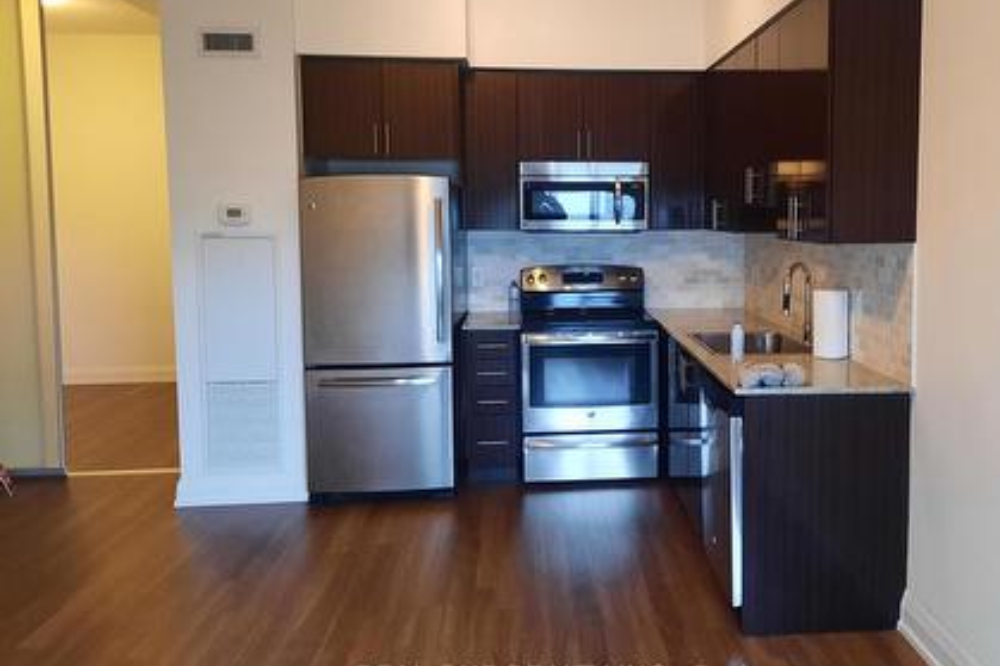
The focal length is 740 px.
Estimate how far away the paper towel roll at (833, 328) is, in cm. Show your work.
Edges: (830, 288), (830, 359)
True size ≈ 29.4 cm
Size in pixels = 359 - 288 = 71 px
Depth = focal length * true size / size in pixels = 740 * 29.4 / 71 = 306.4 cm
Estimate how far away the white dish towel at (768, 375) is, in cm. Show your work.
Edges: (739, 375), (805, 375)
True size ≈ 23.4 cm
Size in pixels = 805 - 739 = 66 px
Depth = focal length * true size / size in pixels = 740 * 23.4 / 66 = 262.4 cm
